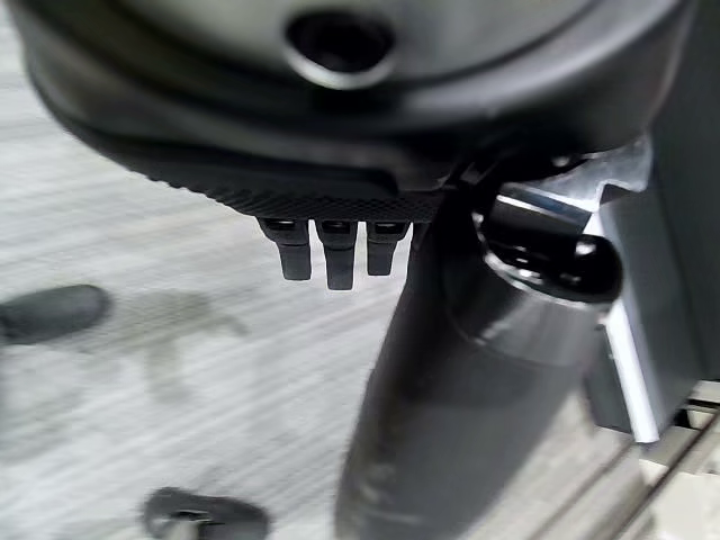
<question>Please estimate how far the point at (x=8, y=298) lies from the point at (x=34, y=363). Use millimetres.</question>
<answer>96 millimeters</answer>
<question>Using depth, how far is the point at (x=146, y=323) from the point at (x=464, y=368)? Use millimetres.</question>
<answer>585 millimeters</answer>
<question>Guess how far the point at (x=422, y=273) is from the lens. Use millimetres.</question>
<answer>71 millimeters</answer>
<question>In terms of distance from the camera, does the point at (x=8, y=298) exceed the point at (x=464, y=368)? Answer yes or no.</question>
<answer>yes</answer>
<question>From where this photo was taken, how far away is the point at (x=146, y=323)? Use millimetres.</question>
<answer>521 millimeters</answer>
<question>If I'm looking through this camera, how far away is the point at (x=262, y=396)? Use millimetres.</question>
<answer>568 millimeters</answer>
